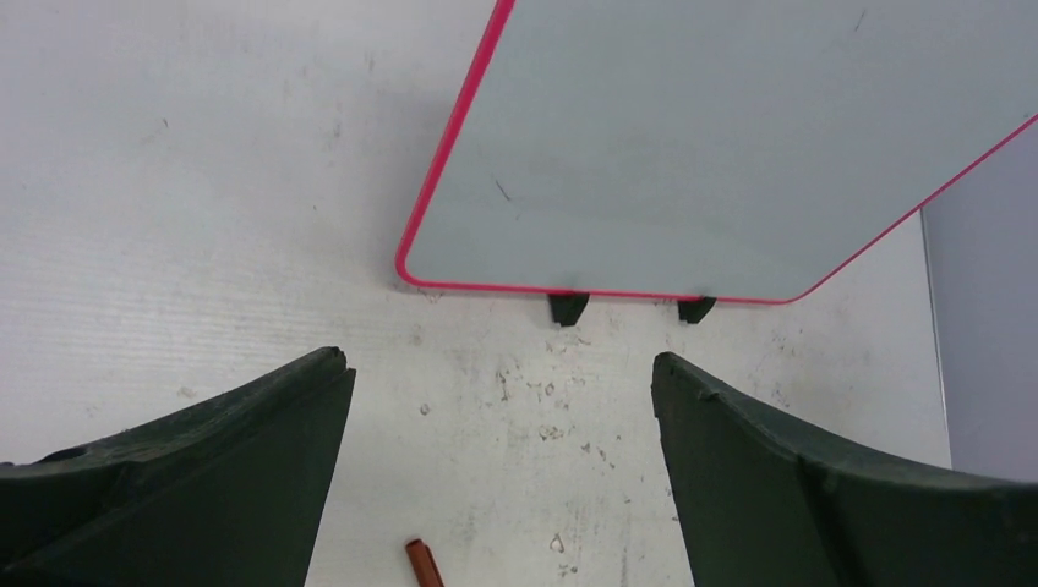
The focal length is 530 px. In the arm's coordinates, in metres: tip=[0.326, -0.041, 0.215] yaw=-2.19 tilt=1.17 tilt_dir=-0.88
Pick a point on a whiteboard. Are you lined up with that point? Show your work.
Whiteboard: at (693, 146)
Going straight down, the gripper lands at: (335, 387)
Gap right in the image ≈ 0.157 m
Gap up in the image ≈ 0.135 m
Image right, in the arm's axes = (cos(yaw), sin(yaw)) = (cos(-2.19), sin(-2.19)) = (-0.580, -0.814)
Image up, in the arm's axes = (-sin(yaw), cos(yaw)) = (0.814, -0.580)
Move = gap right · image right + gap up · image up = 0.157 · (-0.580, -0.814) + 0.135 · (0.814, -0.580) = (0.019, -0.206) m
New position = tip + move = (0.326, -0.041) + (0.019, -0.206) = (0.345, -0.247) m
Distance to move = √(0.019² + (-0.206)²) = 0.207 m
Lined up (within 0.02 m)? 0.207 ≥ 0.02, so no
